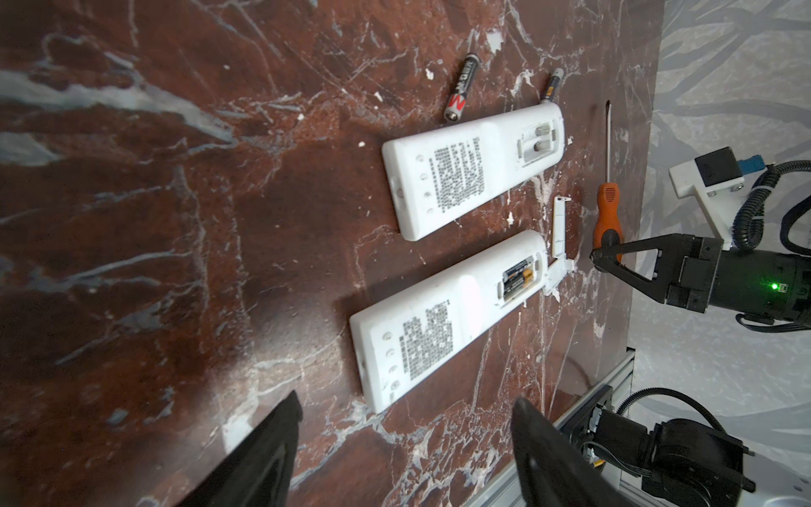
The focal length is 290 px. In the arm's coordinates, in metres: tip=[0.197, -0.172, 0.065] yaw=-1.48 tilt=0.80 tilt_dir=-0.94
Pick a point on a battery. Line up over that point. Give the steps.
Battery: pixel (471, 64)
Where the gripper would land: (321, 358)
Error right in the picture ≈ 0.097 m
Error up in the picture ≈ 0.153 m
Picture right, in the arm's axes = (cos(yaw), sin(yaw)) = (cos(-1.48), sin(-1.48)) = (0.091, -0.996)
Picture up, in the arm's axes = (-sin(yaw), cos(yaw)) = (0.996, 0.091)
Move = error right × picture right + error up × picture up = 0.097 × (0.091, -0.996) + 0.153 × (0.996, 0.091) = (0.161, -0.083) m
Target = tip + move = (0.197, -0.172) + (0.161, -0.083) = (0.358, -0.255) m
Distance to move = √(0.161² + (-0.083)²) = 0.181 m
Lined up before moving (within 0.02 m)? 0.181 ≥ 0.02, so no
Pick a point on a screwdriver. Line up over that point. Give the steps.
Screwdriver: pixel (606, 229)
Where the gripper would land: (321, 358)
Error right in the picture ≈ 0.360 m
Error up in the picture ≈ 0.055 m
Picture right, in the arm's axes = (cos(yaw), sin(yaw)) = (cos(-1.48), sin(-1.48)) = (0.091, -0.996)
Picture up, in the arm's axes = (-sin(yaw), cos(yaw)) = (0.996, 0.091)
Move = error right × picture right + error up × picture up = 0.360 × (0.091, -0.996) + 0.055 × (0.996, 0.091) = (0.088, -0.354) m
Target = tip + move = (0.197, -0.172) + (0.088, -0.354) = (0.285, -0.526) m
Distance to move = √(0.088² + (-0.354)²) = 0.365 m
Lined up before moving (within 0.02 m)? 0.365 ≥ 0.02, so no
